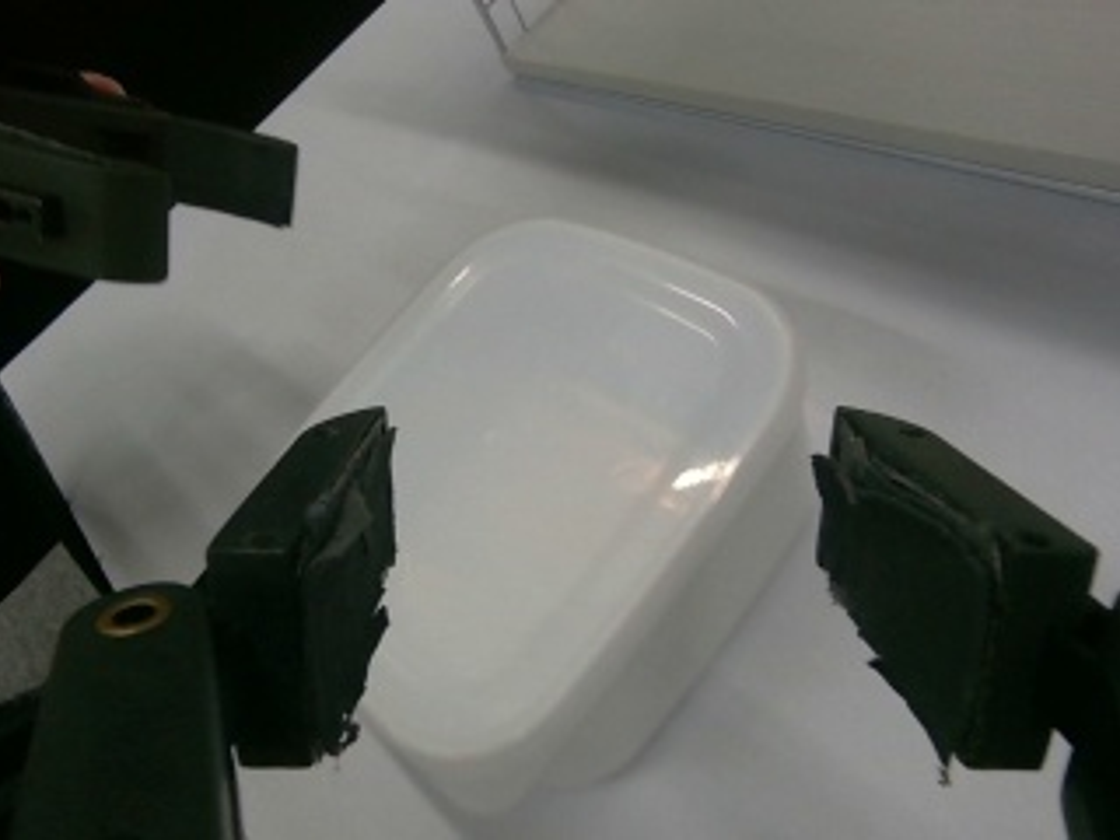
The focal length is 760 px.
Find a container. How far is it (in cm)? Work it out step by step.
Pixel: (575, 435)
Endpoints: (362, 706), (744, 287)
Size in the image = √((744 - 362)² + (706 - 287)²) = 567 px
Actual size ≈ 12.2 cm
Depth = focal length · actual size / size in the image = 760 · 12.2 / 567 = 16.4 cm
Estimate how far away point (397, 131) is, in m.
0.397
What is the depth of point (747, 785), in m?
0.179
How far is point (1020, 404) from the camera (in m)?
0.196
